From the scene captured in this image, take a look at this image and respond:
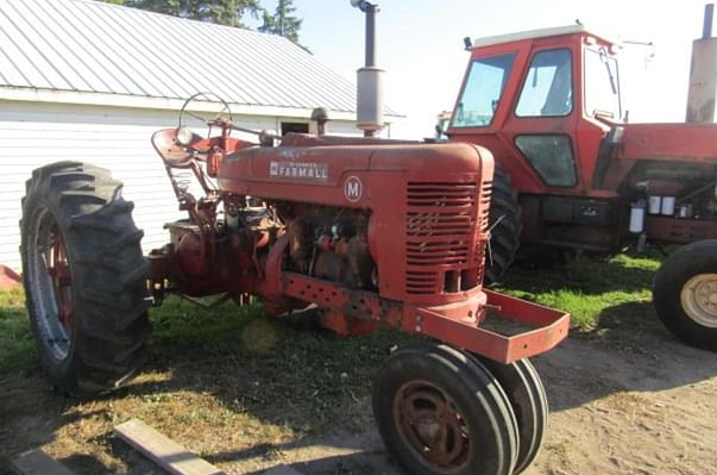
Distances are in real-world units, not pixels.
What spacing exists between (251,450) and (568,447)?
5.32 ft

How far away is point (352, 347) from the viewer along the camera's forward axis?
167 inches

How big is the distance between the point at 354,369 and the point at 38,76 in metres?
5.74

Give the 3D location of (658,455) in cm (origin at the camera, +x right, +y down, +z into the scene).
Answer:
(152, 110, 299)

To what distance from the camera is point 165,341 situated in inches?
172

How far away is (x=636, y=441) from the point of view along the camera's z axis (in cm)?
312

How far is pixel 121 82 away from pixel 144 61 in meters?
1.20

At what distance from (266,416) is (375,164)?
5.04ft

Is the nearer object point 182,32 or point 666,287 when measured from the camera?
point 666,287

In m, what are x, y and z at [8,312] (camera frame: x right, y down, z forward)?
(-3.13, 0.67, 5.22)

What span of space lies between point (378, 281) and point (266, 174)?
3.43 ft

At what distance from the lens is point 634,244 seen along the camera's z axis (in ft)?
19.5

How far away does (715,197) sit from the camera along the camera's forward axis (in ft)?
17.4

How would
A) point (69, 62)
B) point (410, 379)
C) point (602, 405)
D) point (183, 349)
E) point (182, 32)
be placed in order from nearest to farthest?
point (410, 379) → point (602, 405) → point (183, 349) → point (69, 62) → point (182, 32)

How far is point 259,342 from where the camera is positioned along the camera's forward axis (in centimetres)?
436

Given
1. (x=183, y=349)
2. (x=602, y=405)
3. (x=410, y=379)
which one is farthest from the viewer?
(x=183, y=349)

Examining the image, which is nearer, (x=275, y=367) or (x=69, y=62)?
(x=275, y=367)

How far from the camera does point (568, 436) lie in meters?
3.16

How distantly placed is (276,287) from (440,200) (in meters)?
1.29

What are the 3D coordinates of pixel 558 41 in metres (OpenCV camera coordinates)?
(1.89, -1.85, 5.57)

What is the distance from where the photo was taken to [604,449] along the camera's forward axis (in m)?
3.02

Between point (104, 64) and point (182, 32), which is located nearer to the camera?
point (104, 64)

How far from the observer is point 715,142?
5249 millimetres
